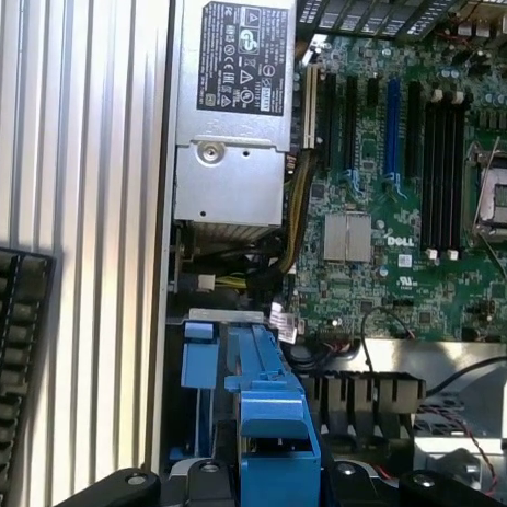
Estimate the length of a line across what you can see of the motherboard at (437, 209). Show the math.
Real size ~ 29.1 cm
Edge pixels: (435, 339), (441, 34)
Size in the image = sqrt((441 - 435)**2 + (339 - 34)**2) = 305 px
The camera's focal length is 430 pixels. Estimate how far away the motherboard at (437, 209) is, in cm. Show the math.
Depth = focal length * real size / size in the image = 430 * 29.1 / 305 = 41.0 cm
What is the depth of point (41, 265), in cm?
37.2
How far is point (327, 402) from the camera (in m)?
0.321
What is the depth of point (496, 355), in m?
0.420
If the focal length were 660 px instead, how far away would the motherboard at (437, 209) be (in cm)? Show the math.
Depth = focal length * real size / size in the image = 660 * 29.1 / 305 = 63.0 cm
